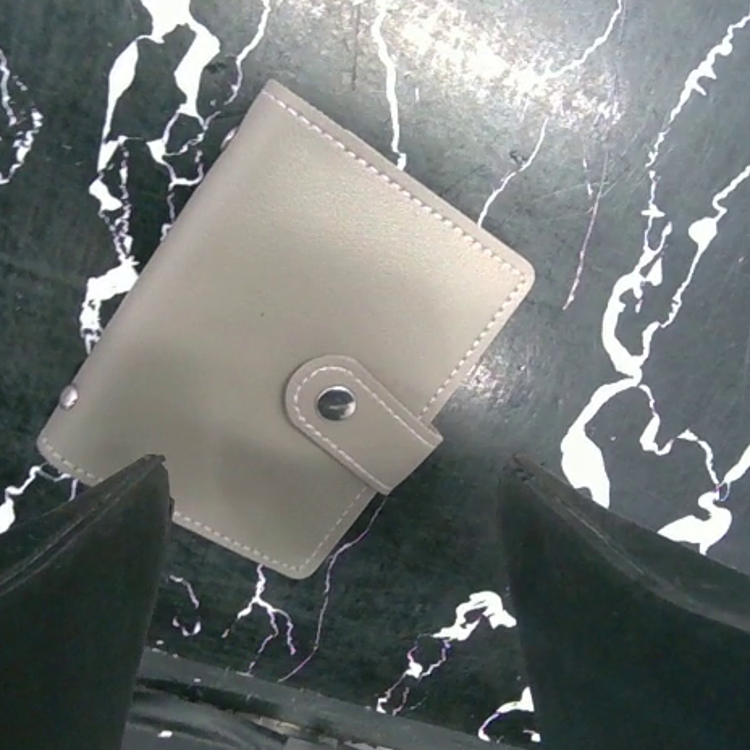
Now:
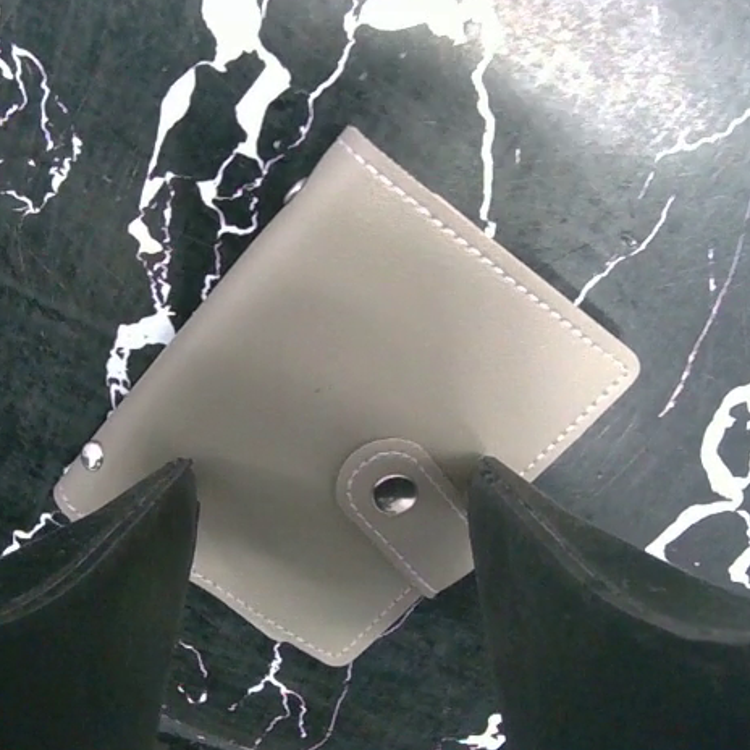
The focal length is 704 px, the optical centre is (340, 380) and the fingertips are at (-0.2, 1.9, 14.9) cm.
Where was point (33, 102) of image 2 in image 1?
out of view
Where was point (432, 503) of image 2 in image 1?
[370, 408]
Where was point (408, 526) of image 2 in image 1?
[352, 430]
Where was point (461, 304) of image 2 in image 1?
[379, 227]
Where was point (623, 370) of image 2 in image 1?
[521, 278]
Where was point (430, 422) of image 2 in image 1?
[362, 336]
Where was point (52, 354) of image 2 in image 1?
[29, 313]
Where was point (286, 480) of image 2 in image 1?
[240, 401]
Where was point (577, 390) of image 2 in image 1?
[486, 297]
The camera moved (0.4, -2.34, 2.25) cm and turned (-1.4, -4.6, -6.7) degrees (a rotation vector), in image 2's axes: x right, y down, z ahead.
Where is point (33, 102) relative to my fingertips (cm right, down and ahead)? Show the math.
In image 1: out of view, so can't triangulate
Depth ≈ 13.6 cm
Right of the camera = (x - centre x) · depth / focal length = (33 - 340) · 13.6 / 704 = -5.9 cm
Down from the camera = (y - centre y) · depth / focal length = (102 - 380) · 13.6 / 704 = -5.4 cm
Offset = (right, down, depth) - fingertips = (-5.9, -5.4, 13.6) - (-0.2, 1.9, 14.9) = (-5.7, -7.3, -1.3) cm
Would the fingertips close on that exact spot? no
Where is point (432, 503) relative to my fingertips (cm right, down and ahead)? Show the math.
In image 1: (370, 408)
Lens distortion: small
Without the rotation = (370, 408) rotated by (1.4, 4.6, 6.7) degrees = (424, 398)
Shift in y = 398 - 503 = -105 px
Pixels from centre = 398 - 380 = 18 px
Depth = (focal length · move down - pixels from centre · move ahead) / shift = (704 · (-2.34) - 18 · 2.25) / (-105) = (-1647.36 - 40.5) / (-105) = -1687.86 / (-105) = 16.1 cm
Right of the camera = (x - centre x) · depth / focal length = (432 - 340) · 16.1 / 704 = 2.1 cm
Down from the camera = (y - centre y) · depth / focal length = (503 - 380) · 16.1 / 704 = 2.8 cm
Offset = (right, down, depth) - fingertips = (2.1, 2.8, 16.1) - (-0.2, 1.9, 14.9) = (2.3, 0.9, 1.2) cm
Would the fingertips close on that exact spot? maybe
